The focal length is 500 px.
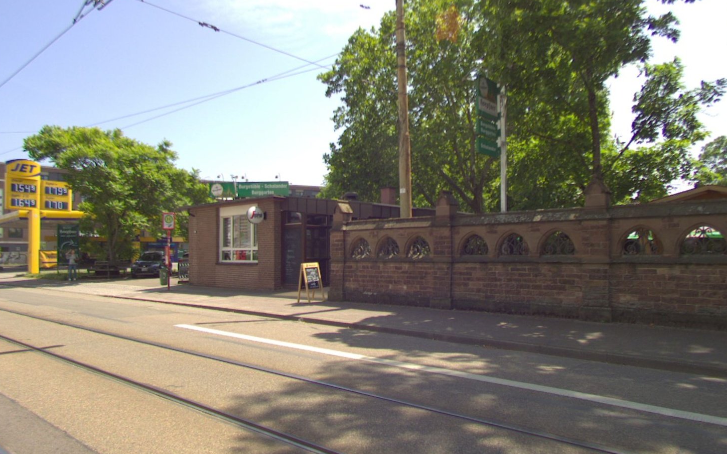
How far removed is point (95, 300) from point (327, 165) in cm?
1611

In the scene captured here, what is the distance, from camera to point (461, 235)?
39.3 ft

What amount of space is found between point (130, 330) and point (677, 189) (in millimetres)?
13463

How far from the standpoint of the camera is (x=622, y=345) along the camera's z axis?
27.7ft

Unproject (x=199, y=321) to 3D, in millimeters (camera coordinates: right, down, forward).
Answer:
(-4271, 2394, 12777)

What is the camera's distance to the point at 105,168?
91.1ft

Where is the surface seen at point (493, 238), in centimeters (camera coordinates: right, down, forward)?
(297, 26, 1146)

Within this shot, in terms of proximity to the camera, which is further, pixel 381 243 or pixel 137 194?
pixel 137 194

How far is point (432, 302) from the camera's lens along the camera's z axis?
12358mm

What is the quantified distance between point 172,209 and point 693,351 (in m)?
27.8

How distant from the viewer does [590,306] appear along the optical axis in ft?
32.7

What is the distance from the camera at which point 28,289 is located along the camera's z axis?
27.3 m

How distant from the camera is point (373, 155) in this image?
27444mm

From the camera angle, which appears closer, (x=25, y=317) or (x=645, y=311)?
(x=645, y=311)

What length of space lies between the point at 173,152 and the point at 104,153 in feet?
20.0

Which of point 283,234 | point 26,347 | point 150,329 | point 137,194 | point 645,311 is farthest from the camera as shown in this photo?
point 137,194

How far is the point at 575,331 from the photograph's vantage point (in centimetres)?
964

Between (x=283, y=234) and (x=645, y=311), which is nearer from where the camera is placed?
(x=645, y=311)

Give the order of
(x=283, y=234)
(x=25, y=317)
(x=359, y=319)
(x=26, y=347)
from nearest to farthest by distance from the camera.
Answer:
(x=26, y=347) < (x=359, y=319) < (x=25, y=317) < (x=283, y=234)

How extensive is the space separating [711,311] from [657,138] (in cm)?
536

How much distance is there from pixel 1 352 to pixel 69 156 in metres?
23.3

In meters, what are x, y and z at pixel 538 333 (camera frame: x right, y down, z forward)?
(3.41, 2.03, 9.72)

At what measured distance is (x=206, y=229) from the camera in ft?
68.3
